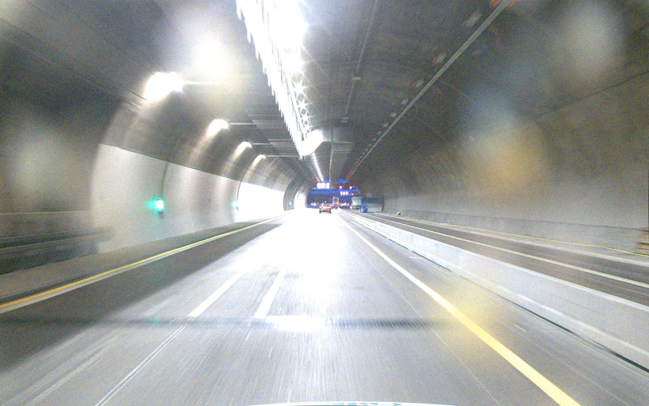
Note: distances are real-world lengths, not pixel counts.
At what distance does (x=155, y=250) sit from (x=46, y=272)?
552 cm

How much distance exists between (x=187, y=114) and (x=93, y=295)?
1264 cm

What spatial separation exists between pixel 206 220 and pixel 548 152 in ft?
58.3

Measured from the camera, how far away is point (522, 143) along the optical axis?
86.1 feet

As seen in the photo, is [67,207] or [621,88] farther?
[621,88]

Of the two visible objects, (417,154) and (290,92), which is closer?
(290,92)

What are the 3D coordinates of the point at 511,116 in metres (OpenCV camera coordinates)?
(8.36, -3.63, 25.04)

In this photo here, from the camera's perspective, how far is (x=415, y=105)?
3361 centimetres

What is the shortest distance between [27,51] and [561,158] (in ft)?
66.0

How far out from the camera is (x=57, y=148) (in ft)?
49.8

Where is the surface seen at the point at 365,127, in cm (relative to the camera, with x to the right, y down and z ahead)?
(316, -604, 4815)

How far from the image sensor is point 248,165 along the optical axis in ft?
136

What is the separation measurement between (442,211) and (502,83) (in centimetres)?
2424

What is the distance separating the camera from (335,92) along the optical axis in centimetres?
3359

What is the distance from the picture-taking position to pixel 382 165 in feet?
227

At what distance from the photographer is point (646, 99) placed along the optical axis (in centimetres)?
1600

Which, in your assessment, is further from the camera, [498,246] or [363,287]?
[498,246]

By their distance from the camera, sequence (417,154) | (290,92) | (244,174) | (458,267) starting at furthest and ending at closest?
(417,154) > (244,174) > (290,92) > (458,267)

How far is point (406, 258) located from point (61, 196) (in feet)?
32.4

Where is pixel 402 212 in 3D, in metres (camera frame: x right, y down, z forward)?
(9.32, 1.56, 70.06)

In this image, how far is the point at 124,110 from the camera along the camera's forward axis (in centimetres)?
1551

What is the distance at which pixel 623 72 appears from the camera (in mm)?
16075

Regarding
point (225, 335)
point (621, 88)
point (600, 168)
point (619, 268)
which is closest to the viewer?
point (225, 335)
